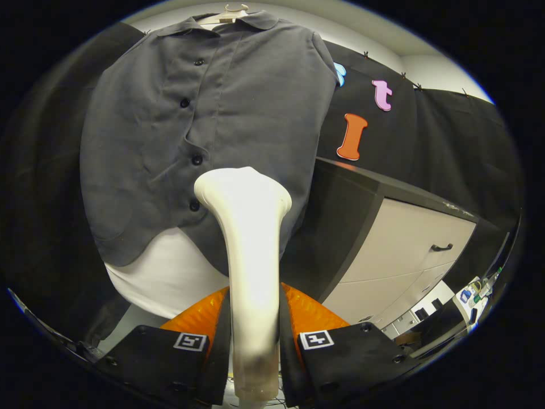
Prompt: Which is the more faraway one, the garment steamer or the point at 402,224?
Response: The point at 402,224 is deeper.

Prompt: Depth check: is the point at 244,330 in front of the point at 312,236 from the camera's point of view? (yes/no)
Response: yes

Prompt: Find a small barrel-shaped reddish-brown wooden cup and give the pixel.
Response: I can't find the small barrel-shaped reddish-brown wooden cup in this picture.

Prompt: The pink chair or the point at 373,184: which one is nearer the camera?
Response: This photo doesn't show any pink chair.

